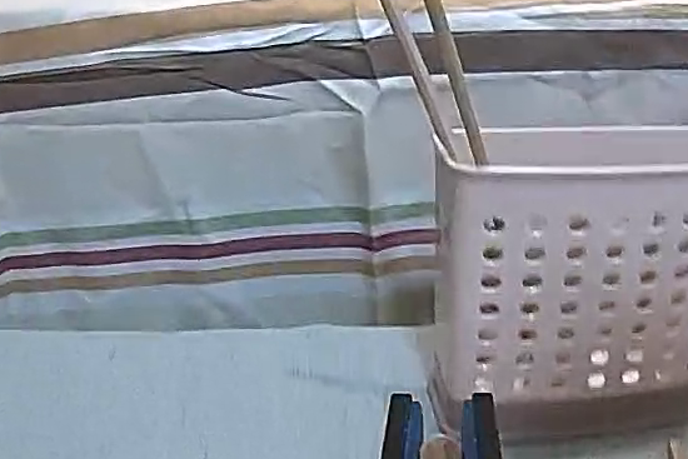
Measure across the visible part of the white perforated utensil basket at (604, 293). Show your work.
Actual span ~ 15.5 cm
Edge pixels: (615, 128), (615, 427)
Span in the image = 427 - 128 = 299 px
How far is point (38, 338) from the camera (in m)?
0.445
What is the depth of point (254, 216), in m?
0.551
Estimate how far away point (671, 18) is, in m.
0.518
